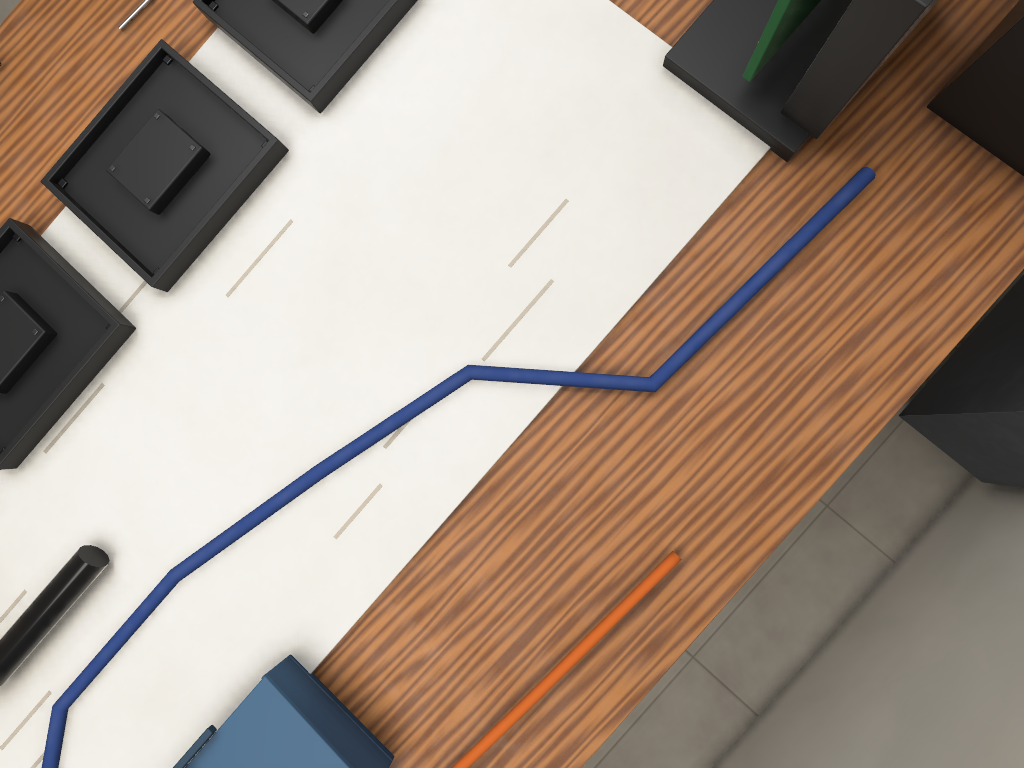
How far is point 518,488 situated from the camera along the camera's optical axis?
823mm

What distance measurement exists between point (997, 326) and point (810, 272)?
0.82 meters

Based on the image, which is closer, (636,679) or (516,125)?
(636,679)

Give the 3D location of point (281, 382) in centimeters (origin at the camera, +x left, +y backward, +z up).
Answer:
(33.3, -86.3, 0.2)

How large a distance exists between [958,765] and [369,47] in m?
1.41

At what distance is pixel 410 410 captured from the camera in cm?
82.8

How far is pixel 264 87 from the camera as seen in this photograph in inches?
35.43

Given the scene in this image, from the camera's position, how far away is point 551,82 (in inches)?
33.56

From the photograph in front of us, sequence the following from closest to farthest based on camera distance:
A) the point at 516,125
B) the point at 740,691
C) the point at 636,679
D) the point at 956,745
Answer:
the point at 636,679 → the point at 516,125 → the point at 956,745 → the point at 740,691

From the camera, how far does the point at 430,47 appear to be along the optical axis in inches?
34.49

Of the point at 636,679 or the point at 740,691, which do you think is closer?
the point at 636,679

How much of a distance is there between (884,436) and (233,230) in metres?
1.50

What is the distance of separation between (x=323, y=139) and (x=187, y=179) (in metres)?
0.21

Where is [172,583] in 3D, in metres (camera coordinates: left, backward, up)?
(0.483, -0.850, -0.284)

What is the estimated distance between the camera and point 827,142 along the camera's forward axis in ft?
2.66

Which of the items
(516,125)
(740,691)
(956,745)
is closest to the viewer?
(516,125)

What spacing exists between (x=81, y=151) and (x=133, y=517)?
55.3 cm

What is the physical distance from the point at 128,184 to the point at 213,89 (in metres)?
0.18

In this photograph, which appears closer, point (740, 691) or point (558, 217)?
point (558, 217)

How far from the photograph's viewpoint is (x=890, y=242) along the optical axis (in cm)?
79.3

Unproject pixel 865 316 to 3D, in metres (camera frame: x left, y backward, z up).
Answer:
(-0.467, -0.790, 0.089)

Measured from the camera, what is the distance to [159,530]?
2.844 ft

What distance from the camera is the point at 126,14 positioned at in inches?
37.10
